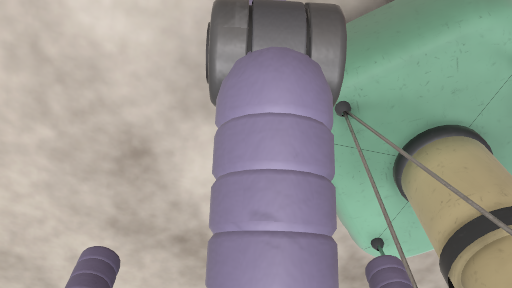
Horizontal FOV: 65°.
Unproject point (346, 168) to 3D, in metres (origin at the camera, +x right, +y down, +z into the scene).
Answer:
(0.171, 0.046, 0.763)

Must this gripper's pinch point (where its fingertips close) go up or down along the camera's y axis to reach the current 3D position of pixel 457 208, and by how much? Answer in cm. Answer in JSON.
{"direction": "down", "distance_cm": 7.5}

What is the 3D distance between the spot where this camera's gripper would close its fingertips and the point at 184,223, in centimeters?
100.5

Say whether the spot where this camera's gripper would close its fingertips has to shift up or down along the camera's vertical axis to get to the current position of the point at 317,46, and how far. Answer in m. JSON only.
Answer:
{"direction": "up", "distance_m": 0.028}

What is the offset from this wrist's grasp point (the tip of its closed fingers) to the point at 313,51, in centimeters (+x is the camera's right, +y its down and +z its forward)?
(0.9, -2.8, -8.4)

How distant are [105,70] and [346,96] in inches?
20.02

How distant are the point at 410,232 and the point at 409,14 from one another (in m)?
0.445

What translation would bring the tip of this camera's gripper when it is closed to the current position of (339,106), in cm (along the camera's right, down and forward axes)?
(14.3, -8.0, 55.2)

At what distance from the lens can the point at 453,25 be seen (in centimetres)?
64.1

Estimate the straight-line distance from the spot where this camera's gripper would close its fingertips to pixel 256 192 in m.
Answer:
0.092

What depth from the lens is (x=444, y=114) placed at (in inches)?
27.82

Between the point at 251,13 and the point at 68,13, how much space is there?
865mm

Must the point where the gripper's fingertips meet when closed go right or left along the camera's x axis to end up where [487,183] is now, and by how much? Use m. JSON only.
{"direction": "right", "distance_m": 0.337}

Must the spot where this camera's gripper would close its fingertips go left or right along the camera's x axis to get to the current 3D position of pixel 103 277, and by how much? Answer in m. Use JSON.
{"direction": "left", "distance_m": 0.047}

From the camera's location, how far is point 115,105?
90.2cm

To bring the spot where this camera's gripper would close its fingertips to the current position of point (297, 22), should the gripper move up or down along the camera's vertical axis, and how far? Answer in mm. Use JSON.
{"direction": "up", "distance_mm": 31}

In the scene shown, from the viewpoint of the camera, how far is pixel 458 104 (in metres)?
0.697

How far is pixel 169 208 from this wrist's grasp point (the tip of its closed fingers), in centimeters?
97.6

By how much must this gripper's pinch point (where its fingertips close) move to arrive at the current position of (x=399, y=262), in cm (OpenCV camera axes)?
(5.2, 2.4, 1.1)

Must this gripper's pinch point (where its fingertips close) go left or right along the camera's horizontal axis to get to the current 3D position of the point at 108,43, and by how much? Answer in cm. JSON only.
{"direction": "left", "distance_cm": 29.9}
